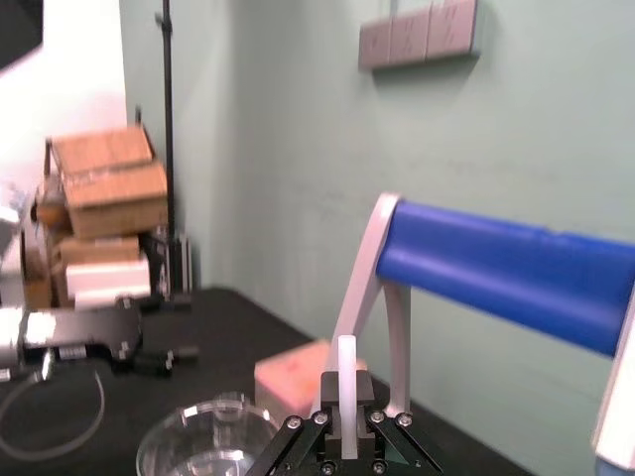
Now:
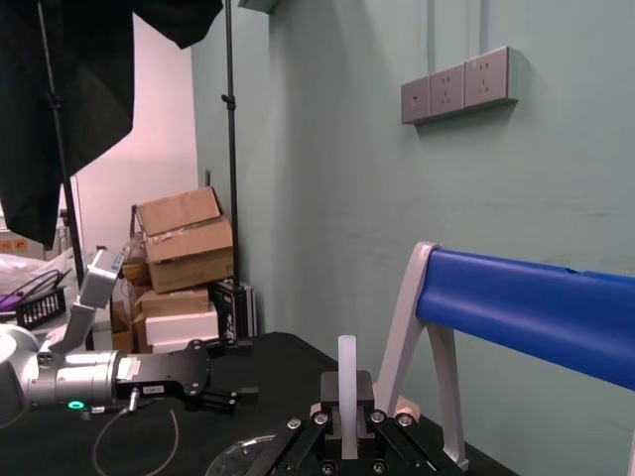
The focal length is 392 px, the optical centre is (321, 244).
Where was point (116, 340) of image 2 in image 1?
[30, 292]
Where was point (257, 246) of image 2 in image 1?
[194, 194]
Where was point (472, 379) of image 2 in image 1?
[411, 334]
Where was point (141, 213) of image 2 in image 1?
[58, 151]
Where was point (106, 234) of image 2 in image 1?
[15, 170]
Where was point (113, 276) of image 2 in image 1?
[14, 219]
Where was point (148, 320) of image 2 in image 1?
[68, 271]
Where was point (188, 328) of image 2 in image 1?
[115, 280]
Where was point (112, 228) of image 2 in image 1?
[22, 164]
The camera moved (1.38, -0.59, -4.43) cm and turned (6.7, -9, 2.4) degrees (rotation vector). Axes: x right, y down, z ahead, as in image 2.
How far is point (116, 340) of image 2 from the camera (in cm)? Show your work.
Same point in image 1: (30, 292)
Lens distortion: small
Corrected for the turn = (30, 292) rotated by (-6.7, 9, -2.4) degrees = (114, 343)
Disparity in y = 343 - 340 = 3 px, too small to triangulate
Depth by eye: about 226.8 cm
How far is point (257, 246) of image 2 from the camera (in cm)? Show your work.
Same point in image 1: (194, 194)
Lens distortion: small
Corrected for the turn = (194, 194) rotated by (-6.7, 9, -2.4) degrees = (259, 245)
Disparity in x = 259 - 257 = 2 px, too small to triangulate
Depth by eye: about 179.0 cm
